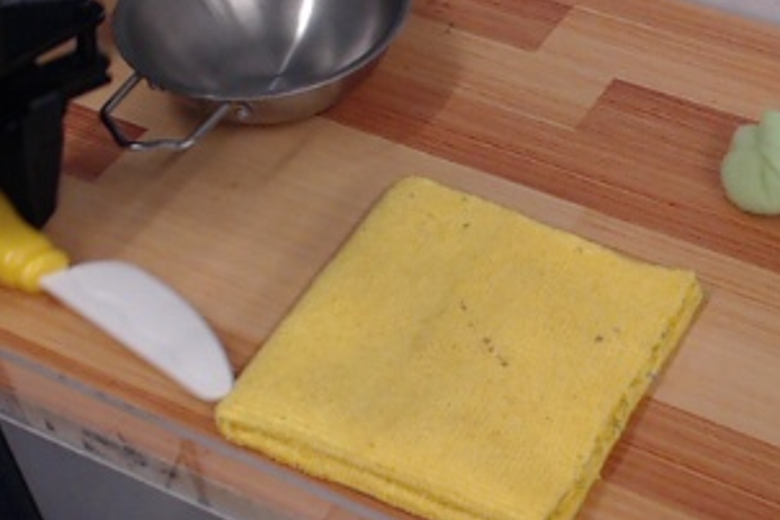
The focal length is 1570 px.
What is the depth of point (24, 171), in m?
0.48
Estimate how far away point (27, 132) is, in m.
0.46
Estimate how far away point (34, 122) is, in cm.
46.4
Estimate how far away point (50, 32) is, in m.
0.46
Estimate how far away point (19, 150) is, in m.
0.47
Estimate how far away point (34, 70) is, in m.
0.47
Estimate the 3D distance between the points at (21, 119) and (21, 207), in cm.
4.0
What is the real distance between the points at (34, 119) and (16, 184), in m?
0.03
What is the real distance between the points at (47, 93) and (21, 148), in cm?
2.0
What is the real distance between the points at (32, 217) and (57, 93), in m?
0.05
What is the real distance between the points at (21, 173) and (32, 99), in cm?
3.0
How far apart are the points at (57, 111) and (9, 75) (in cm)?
1.7
